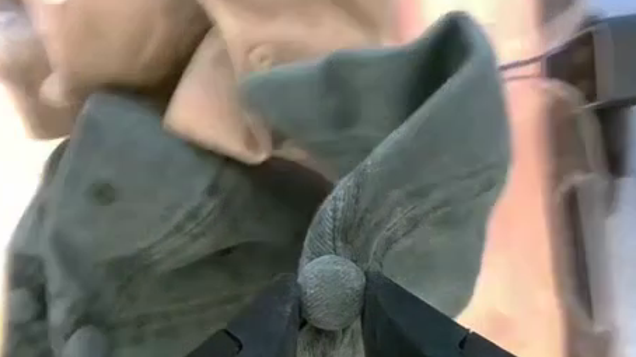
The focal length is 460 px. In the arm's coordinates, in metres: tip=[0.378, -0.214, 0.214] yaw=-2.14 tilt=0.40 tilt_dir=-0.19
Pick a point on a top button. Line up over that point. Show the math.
Top button: at (331, 293)
Where the gripper would land: (317, 294)
Offset right in the picture ≈ 0.003 m
Offset up in the picture ≈ 0.002 m
Picture right, in the arm's axes = (cos(yaw), sin(yaw)) = (cos(-2.14), sin(-2.14)) = (-0.539, -0.842)
Picture up, in the arm's axes = (-sin(yaw), cos(yaw)) = (0.842, -0.539)
Move = offset right · picture right + offset up · picture up = 0.003 · (-0.539, -0.842) + 0.002 · (0.842, -0.539) = (0.000, -0.004) m
Goal = tip + move = (0.378, -0.214) + (0.000, -0.004) = (0.378, -0.218) m
Distance to move = √(0.000² + (-0.004)²) = 0.004 m
Already lined up (within 0.02 m)? 0.004 < 0.02, so yes
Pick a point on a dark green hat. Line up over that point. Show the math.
Dark green hat: at (412, 170)
Where the gripper would land: (317, 294)
Offset right in the picture ≈ 0.022 m
Offset up in the picture ≈ 0.030 m
Picture right, in the arm's axes = (cos(yaw), sin(yaw)) = (cos(-2.14), sin(-2.14)) = (-0.539, -0.842)
Picture up, in the arm's axes = (-sin(yaw), cos(yaw)) = (0.842, -0.539)
Move = offset right · picture right + offset up · picture up = 0.022 · (-0.539, -0.842) + 0.030 · (0.842, -0.539) = (0.013, -0.035) m
Goal = tip + move = (0.378, -0.214) + (0.013, -0.035) = (0.391, -0.249) m
Distance to move = √(0.013² + (-0.035)²) = 0.037 m
Already lined up (within 0.02 m)? 0.037 ≥ 0.02, so no
